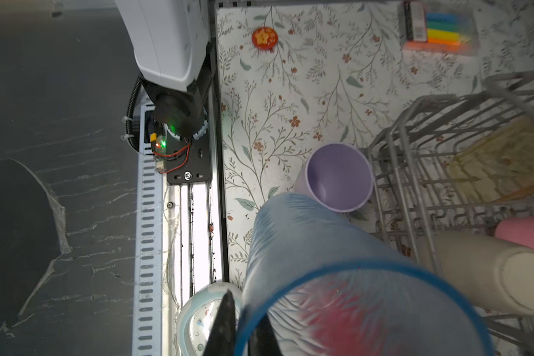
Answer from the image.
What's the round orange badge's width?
5.0 cm
